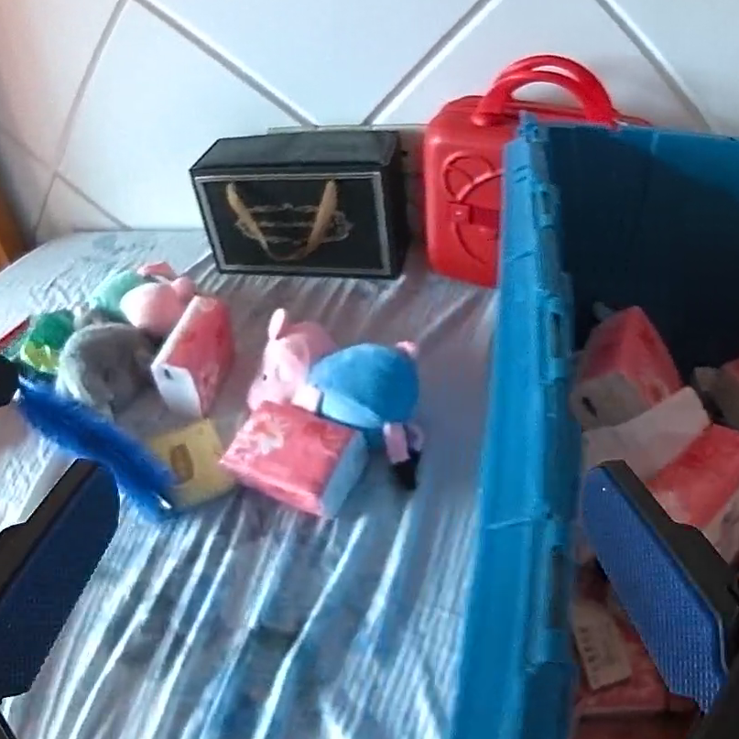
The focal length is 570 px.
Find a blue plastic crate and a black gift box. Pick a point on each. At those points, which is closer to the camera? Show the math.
Blue plastic crate: at (710, 233), depth ≈ 45.9 cm
Black gift box: at (313, 201), depth ≈ 73.3 cm
Depths: 45.9 < 73.3
Answer: blue plastic crate
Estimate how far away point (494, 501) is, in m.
0.211
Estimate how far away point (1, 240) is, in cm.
100.3
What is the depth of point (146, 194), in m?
0.969
